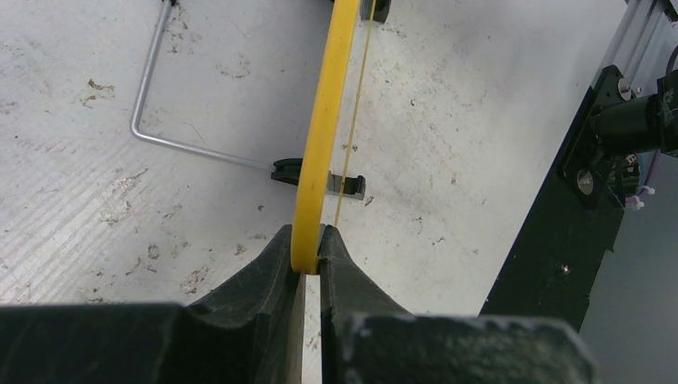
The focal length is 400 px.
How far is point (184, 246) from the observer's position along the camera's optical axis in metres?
0.256

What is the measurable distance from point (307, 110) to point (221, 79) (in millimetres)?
68

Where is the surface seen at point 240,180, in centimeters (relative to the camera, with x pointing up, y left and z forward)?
(0.8, 7.0, 27.8)

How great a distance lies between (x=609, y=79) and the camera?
51.2cm

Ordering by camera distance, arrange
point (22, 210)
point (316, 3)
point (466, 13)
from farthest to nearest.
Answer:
1. point (466, 13)
2. point (316, 3)
3. point (22, 210)

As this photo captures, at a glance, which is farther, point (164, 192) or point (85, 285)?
point (164, 192)

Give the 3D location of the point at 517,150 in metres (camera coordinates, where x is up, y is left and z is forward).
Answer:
(0.044, -0.186, 0.423)

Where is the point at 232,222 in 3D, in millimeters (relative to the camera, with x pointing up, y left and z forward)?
(-21, 73, 273)

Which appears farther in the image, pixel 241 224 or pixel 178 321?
pixel 241 224

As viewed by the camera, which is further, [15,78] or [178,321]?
[15,78]

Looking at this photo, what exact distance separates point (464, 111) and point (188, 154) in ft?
0.859

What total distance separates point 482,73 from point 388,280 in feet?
0.767

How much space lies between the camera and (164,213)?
0.252 meters

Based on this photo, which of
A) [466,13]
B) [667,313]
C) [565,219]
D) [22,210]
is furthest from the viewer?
[667,313]

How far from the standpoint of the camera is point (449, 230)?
0.367m

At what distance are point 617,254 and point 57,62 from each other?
0.588m

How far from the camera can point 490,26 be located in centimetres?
42.2

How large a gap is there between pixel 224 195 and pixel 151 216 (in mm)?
48

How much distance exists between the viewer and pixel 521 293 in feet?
1.319

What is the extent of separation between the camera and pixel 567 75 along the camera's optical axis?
0.480m

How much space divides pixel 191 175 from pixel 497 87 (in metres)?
0.320

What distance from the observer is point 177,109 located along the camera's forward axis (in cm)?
26.2

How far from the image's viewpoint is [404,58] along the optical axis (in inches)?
14.24
